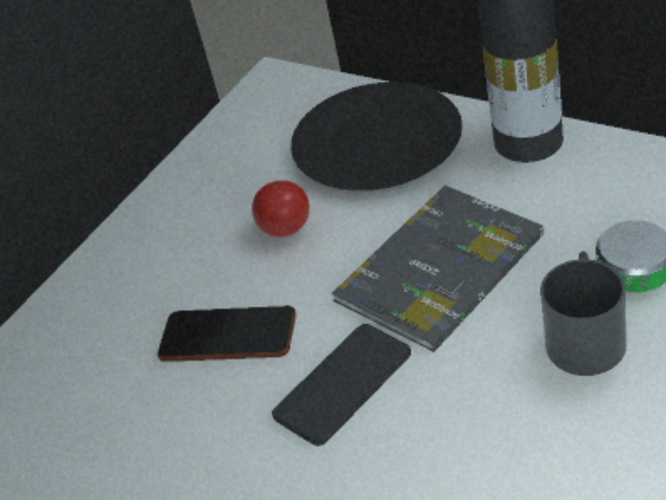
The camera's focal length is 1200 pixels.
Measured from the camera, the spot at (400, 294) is 1.32 m away.
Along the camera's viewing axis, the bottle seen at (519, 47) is 1.34 m out.
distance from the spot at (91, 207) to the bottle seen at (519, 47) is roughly 0.66 m
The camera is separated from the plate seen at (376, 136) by 1.54 m.
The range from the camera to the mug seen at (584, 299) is 1.25 m.
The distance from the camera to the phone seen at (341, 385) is 1.25 m.
